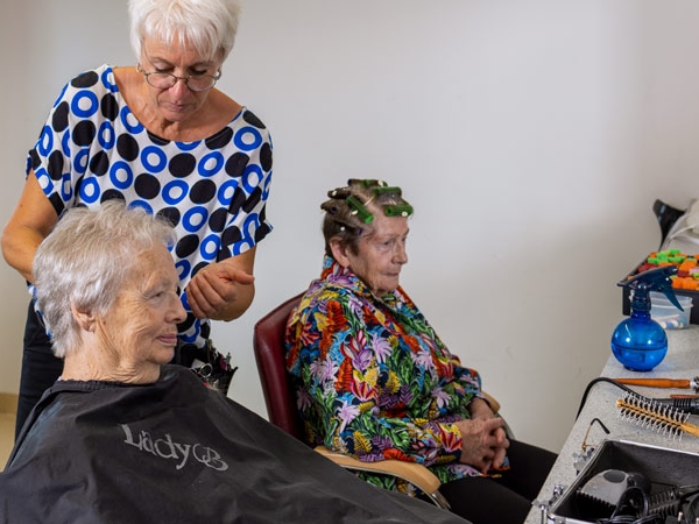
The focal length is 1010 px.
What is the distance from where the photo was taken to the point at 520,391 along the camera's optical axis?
3670 millimetres

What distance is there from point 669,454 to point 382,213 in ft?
3.34

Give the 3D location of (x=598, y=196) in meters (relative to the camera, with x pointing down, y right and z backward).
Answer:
(-0.22, 0.84, -3.44)

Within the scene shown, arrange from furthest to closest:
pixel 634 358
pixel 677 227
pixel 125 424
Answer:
1. pixel 677 227
2. pixel 634 358
3. pixel 125 424

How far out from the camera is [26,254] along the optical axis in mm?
2014

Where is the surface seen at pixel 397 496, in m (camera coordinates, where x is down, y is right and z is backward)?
(0.42, 0.09, -1.79)

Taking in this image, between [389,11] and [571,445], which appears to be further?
[389,11]

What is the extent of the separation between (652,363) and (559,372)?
151 cm

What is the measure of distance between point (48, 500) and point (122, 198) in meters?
0.81

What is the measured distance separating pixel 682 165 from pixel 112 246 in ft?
7.39

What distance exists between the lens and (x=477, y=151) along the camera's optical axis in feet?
11.5

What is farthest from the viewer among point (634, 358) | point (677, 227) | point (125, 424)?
point (677, 227)

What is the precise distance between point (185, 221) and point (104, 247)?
481 millimetres

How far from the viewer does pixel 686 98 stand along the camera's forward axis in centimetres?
333

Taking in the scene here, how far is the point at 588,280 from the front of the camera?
3513 millimetres

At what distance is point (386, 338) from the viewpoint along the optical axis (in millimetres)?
2325

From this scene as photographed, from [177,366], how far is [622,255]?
2014 mm

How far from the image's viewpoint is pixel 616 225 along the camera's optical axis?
345 centimetres

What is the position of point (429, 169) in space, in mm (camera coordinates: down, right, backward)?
(-327, 281, -3561)

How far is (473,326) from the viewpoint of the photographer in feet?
12.0

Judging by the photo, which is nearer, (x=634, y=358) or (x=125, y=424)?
(x=125, y=424)

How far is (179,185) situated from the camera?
7.13ft

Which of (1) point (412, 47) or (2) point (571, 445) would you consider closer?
(2) point (571, 445)
